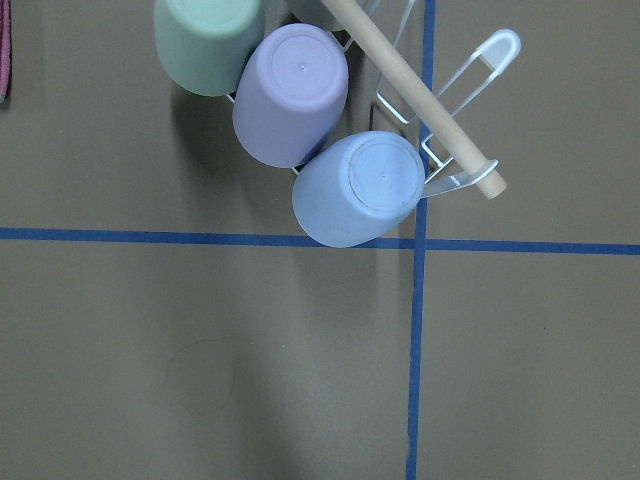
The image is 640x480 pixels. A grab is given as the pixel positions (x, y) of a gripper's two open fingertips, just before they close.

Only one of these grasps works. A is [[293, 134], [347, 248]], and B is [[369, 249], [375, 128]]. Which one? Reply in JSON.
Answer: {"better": "B", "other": "slips"}

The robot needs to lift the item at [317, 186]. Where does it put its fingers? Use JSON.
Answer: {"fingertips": [[334, 126], [375, 254]]}

